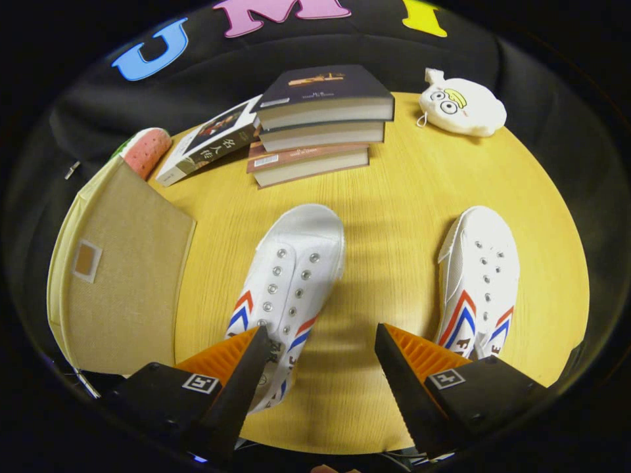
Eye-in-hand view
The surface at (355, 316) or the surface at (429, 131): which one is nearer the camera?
the surface at (355, 316)
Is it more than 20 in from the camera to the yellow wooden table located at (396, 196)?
no
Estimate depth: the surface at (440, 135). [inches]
12.2 in
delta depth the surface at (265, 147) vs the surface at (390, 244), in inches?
1.9 in
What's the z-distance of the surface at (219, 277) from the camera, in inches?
10.1 in
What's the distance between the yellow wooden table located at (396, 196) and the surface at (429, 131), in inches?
8.1 in
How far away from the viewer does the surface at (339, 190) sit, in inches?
11.3 in
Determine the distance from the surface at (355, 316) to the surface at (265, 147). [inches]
10.9 in
